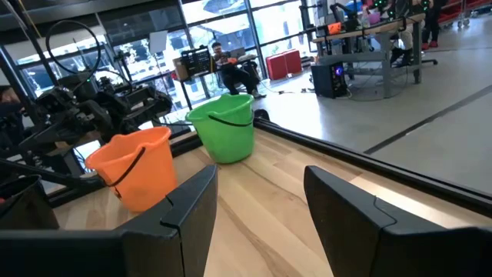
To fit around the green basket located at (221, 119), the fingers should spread 0.130 metres.
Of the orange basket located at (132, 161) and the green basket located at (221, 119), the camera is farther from the green basket.
